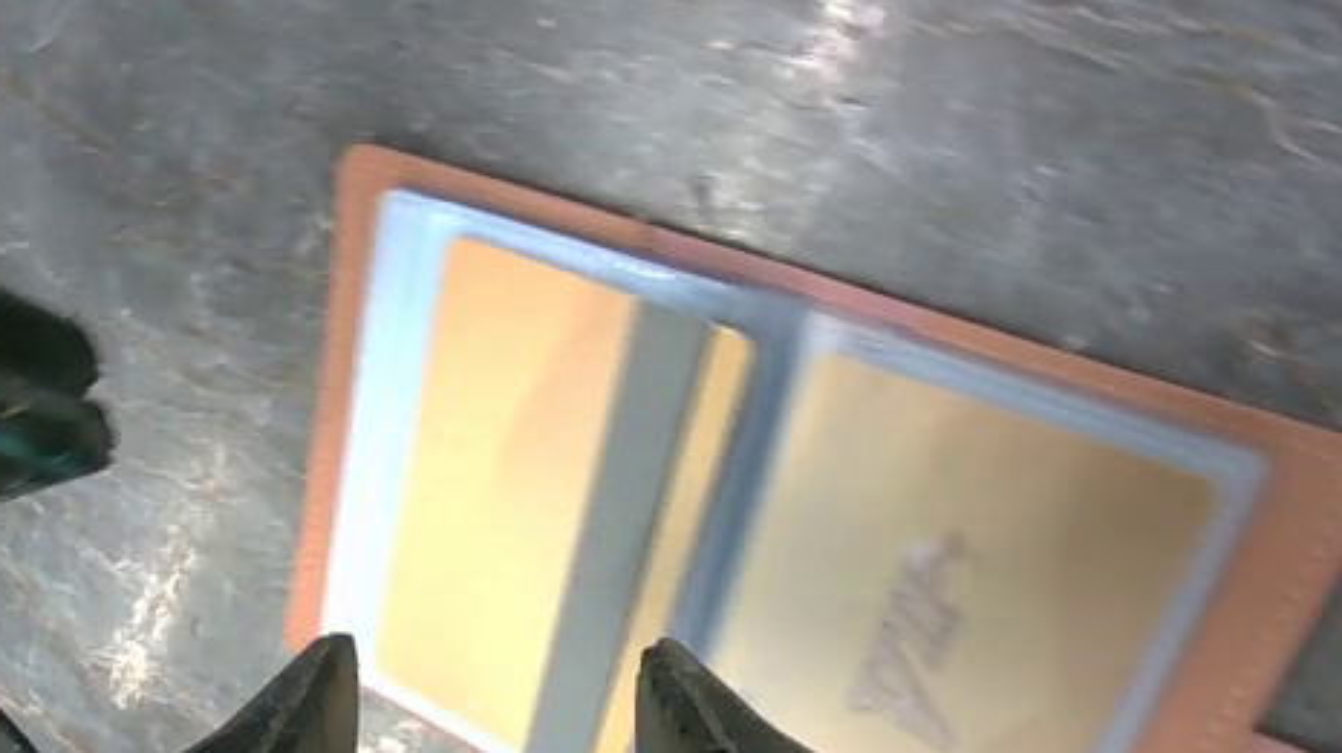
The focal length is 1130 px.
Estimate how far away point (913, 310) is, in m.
0.160
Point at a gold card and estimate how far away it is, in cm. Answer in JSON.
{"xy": [959, 569], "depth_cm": 16.1}
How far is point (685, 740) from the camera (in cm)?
10.7
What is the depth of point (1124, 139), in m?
0.142
